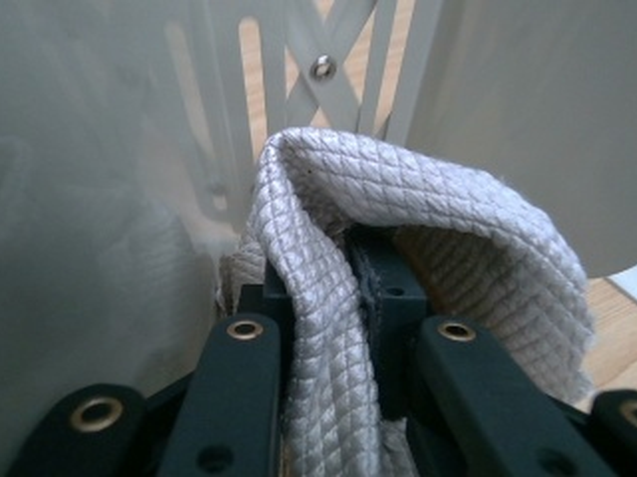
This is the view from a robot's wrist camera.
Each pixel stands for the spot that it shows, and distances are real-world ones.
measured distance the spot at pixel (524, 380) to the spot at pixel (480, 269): 1.5 inches
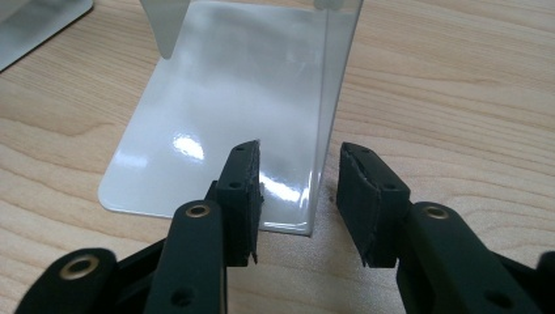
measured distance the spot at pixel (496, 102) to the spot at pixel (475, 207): 2.3 inches
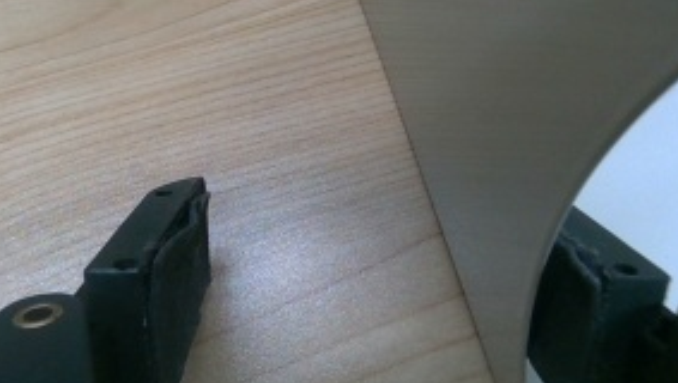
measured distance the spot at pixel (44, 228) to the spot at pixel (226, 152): 1.7 inches
